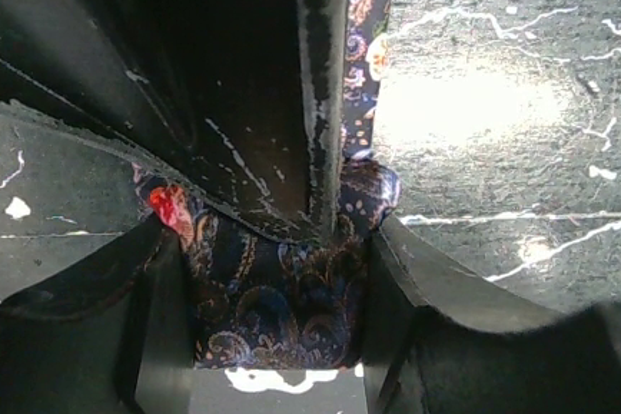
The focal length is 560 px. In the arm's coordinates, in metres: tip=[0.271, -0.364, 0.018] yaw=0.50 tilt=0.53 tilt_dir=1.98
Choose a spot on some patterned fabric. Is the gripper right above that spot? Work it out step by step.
Patterned fabric: pixel (276, 304)
Where the gripper would land: (282, 199)
Gap right in the picture ~ -0.003 m
Gap up in the picture ~ -0.001 m
Picture right, in the arm's axes = (cos(yaw), sin(yaw)) = (cos(0.50), sin(0.50)) = (0.878, 0.479)
Picture up, in the arm's axes = (-sin(yaw), cos(yaw)) = (-0.479, 0.878)
Move = gap right * picture right + gap up * picture up = -0.003 * (0.878, 0.479) + (-0.001) * (-0.479, 0.878) = (-0.002, -0.002) m
Goal = tip + move = (0.271, -0.364) + (-0.002, -0.002) = (0.269, -0.366) m
Distance to move = sqrt((-0.002)**2 + (-0.002)**2) = 0.003 m
Lined up (within 0.02 m)? 0.003 < 0.02, so yes
